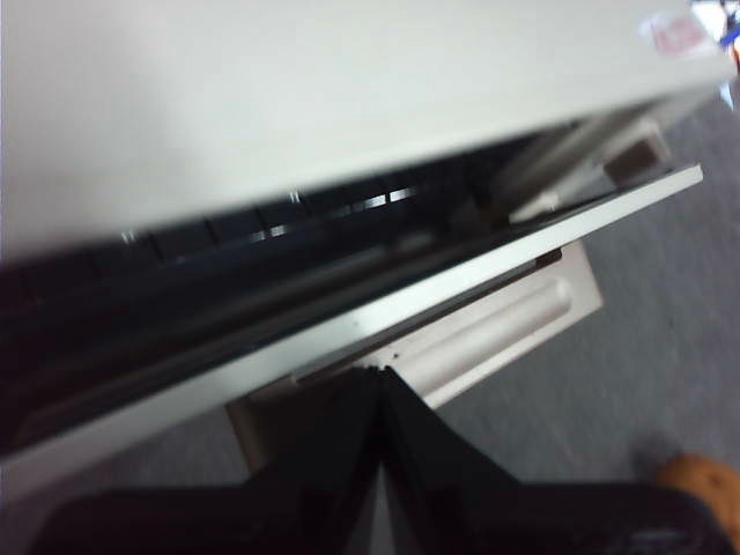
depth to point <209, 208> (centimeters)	11.4
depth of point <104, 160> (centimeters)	10.8
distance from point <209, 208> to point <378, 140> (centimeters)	4.9
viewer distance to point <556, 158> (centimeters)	26.4
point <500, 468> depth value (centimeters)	8.3
